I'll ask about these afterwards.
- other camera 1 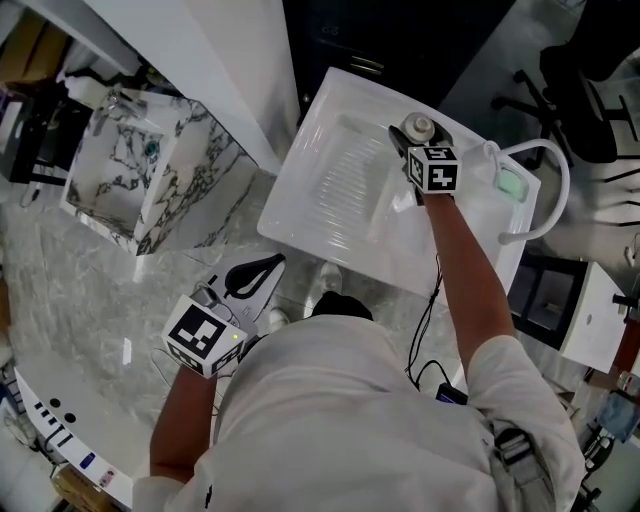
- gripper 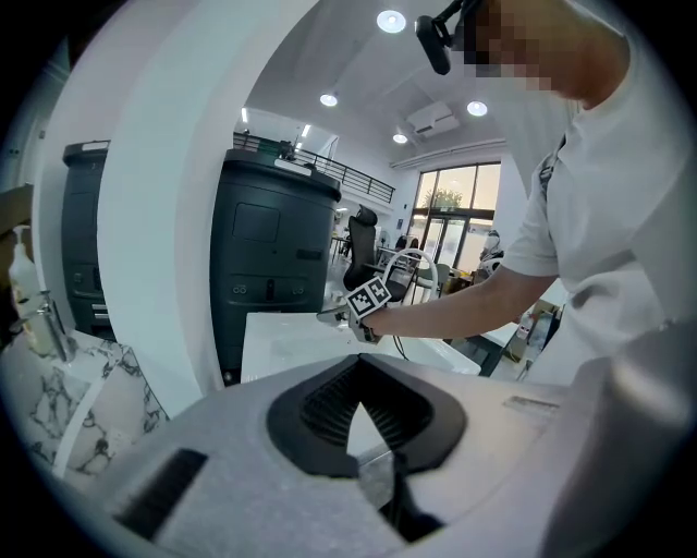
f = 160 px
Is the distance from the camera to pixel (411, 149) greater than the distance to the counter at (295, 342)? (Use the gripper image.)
Yes
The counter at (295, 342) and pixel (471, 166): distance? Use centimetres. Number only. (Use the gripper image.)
644.7
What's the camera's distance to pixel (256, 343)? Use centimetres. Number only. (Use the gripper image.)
39.2
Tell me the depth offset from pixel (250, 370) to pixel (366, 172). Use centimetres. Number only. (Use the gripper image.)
507.1
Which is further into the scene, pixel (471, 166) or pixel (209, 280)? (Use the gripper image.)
pixel (471, 166)
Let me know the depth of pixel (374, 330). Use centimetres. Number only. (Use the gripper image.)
40.3
